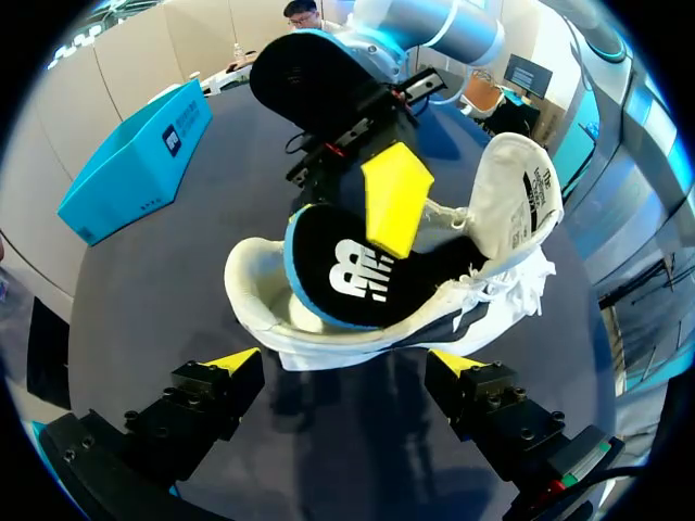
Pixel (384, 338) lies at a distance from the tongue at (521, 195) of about 10.6 centimetres.
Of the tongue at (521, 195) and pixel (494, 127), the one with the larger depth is pixel (494, 127).
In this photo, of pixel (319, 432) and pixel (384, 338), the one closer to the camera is pixel (384, 338).
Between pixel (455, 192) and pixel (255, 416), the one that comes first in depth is pixel (255, 416).
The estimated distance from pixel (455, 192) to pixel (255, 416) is 35.7 centimetres.
